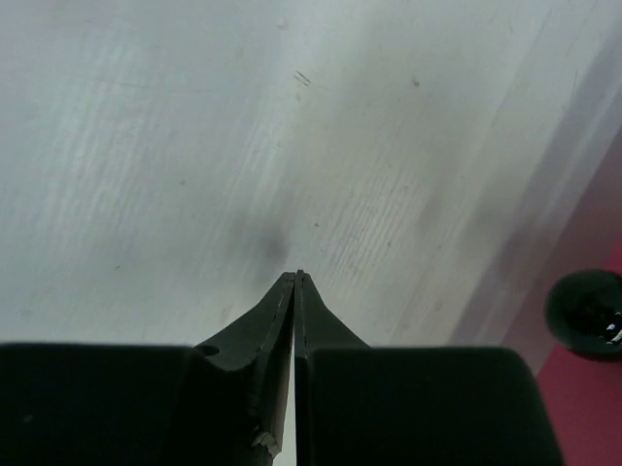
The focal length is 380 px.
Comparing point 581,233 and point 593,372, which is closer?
point 593,372

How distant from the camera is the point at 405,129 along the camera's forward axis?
153mm

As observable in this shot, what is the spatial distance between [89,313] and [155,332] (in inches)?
1.08

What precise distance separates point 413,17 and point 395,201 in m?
0.070

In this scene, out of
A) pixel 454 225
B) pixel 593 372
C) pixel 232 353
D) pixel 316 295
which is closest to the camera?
pixel 232 353

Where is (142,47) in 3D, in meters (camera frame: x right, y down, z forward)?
(-0.058, -0.065, 0.128)

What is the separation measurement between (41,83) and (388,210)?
13.5 centimetres

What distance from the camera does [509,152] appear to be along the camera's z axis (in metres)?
0.164

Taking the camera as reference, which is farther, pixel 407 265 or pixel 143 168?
pixel 407 265

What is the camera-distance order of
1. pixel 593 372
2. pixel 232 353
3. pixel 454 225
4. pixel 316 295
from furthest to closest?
pixel 454 225
pixel 593 372
pixel 316 295
pixel 232 353

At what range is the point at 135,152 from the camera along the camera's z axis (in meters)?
0.139

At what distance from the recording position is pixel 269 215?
15.5cm

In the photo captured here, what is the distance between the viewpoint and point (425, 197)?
164mm

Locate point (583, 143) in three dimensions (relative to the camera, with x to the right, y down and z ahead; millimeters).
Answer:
(122, -43, 169)

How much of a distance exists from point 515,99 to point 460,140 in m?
0.028

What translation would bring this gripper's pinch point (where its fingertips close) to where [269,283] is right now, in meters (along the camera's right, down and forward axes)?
(-0.012, 0.003, 0.016)

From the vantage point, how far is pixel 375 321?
0.181 m

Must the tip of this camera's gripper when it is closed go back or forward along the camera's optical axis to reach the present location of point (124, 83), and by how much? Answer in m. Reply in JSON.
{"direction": "back", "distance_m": 0.018}

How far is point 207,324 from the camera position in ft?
0.545

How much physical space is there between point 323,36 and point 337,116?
0.028 metres

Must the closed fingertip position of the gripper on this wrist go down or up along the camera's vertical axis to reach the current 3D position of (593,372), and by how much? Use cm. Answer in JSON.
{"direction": "down", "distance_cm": 3.2}

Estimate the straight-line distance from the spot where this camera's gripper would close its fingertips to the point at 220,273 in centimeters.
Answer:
3.3

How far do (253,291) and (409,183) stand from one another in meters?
0.081

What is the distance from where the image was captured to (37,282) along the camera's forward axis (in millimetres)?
148

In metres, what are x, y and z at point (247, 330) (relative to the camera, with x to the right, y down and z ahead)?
(-0.015, 0.021, 0.087)

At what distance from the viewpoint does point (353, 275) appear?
17.1cm

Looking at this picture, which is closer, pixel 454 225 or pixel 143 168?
pixel 143 168
